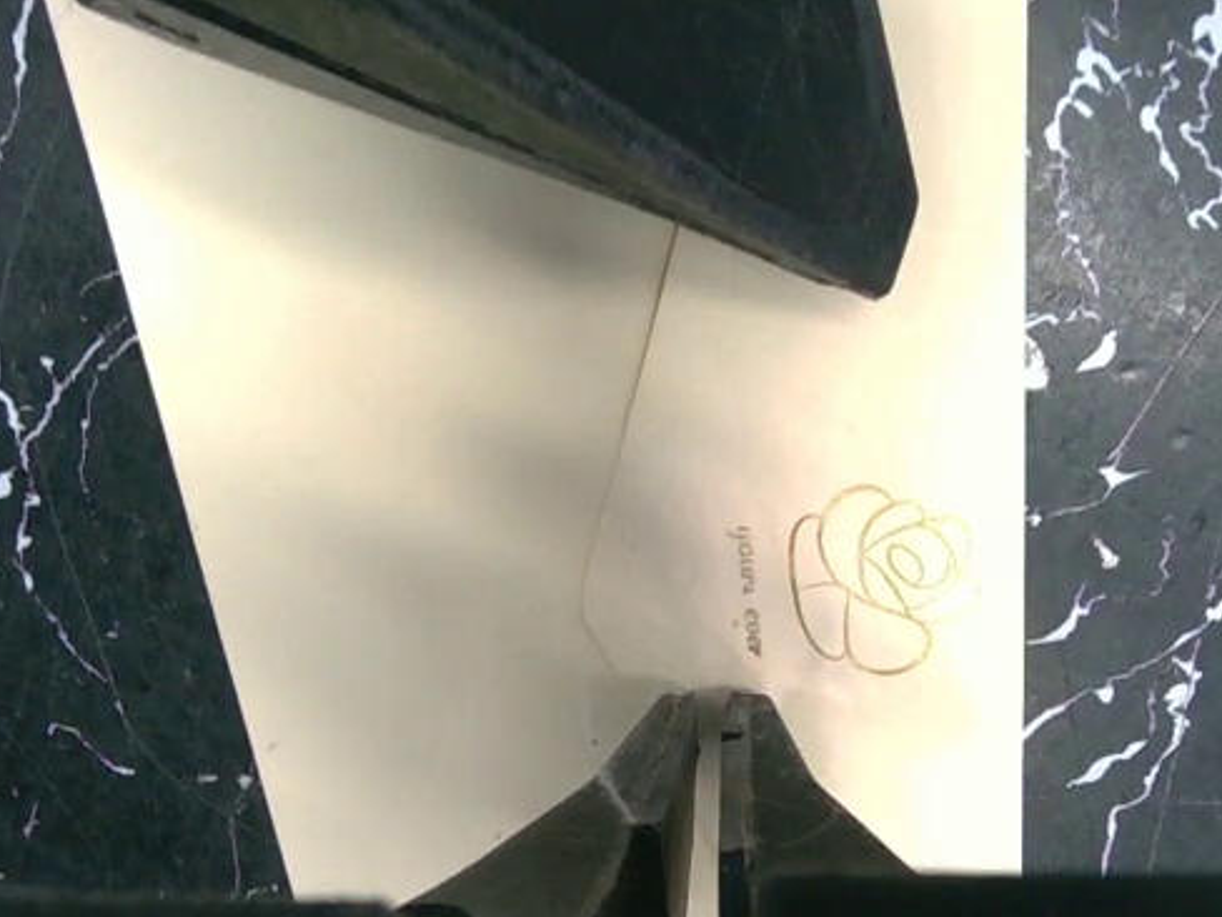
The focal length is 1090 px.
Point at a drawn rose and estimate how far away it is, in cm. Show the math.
Location: (882, 585)
Opposite edges: (883, 489), (883, 672)
Span in pixels = 672 - 489 = 183 px
Real span ≈ 2.6 cm
Distance from the camera = focal length * real span / span in pixels = 1090 * 2.6 / 183 = 15.5 cm
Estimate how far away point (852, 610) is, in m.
0.148
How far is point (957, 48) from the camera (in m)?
0.122
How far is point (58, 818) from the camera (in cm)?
16.1
